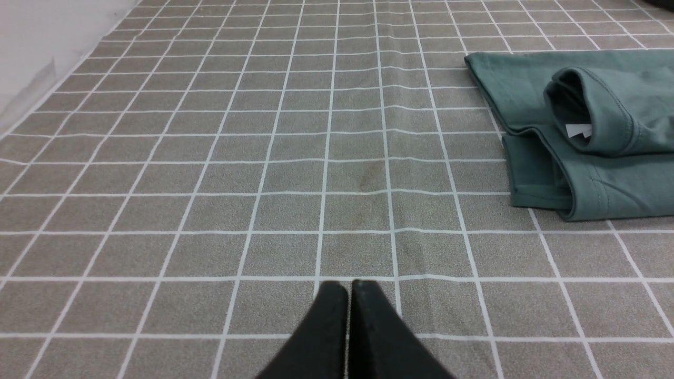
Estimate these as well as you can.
[request] From where the camera is, is the small white tag seen at x=577, y=130 the more distant one compared to the point at x=522, y=305? Return a boolean.
[reply] true
[request] So how far is the small white tag seen at x=577, y=130 from the point at x=359, y=220 (cm)?
[reply] 16.2 centimetres
[request] Give me the depth of the point at x=140, y=279. (in cm)
[reply] 28.8 centimetres
[request] distance from camera to the point at x=488, y=216 (cm)?
[reply] 32.2 centimetres
